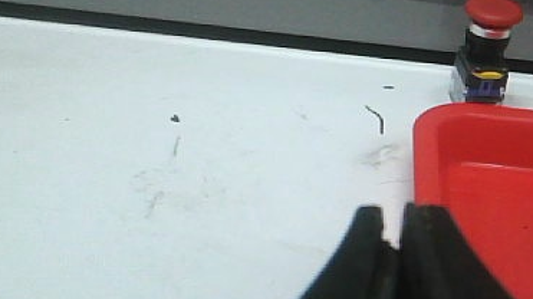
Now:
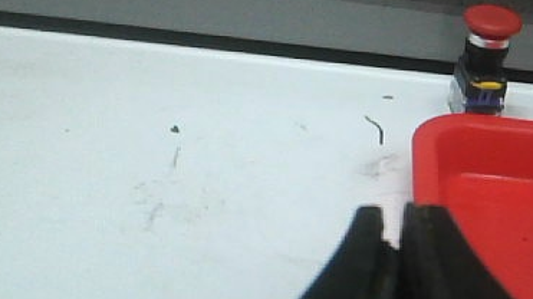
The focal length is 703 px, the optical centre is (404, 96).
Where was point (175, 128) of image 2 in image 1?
[176, 117]
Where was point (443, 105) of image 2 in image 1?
[443, 95]
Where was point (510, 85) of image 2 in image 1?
[511, 75]
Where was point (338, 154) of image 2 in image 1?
[338, 144]
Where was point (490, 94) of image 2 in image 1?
[491, 83]
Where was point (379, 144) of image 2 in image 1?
[380, 133]
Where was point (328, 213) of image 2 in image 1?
[328, 202]
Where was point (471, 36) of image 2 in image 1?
[472, 26]
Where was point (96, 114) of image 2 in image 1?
[97, 103]
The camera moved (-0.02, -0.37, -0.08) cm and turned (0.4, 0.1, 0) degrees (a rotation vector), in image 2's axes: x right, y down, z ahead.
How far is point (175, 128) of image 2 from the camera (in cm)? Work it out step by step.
Same point in image 1: (176, 117)
Lens distortion: small
With the camera's turn undone = (176, 117) rotated by (-0.4, -0.1, 0) degrees = (175, 122)
Shift in y = 122 - 128 = -6 px, too small to triangulate
Estimated depth: about 43.7 cm
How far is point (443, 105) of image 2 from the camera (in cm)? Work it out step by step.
Same point in image 1: (443, 95)
Lens distortion: small
With the camera's turn undone = (443, 95) rotated by (-0.4, -0.1, 0) degrees = (442, 100)
Shift in y = 100 - 105 = -5 px, too small to triangulate
Estimated depth: about 50.8 cm
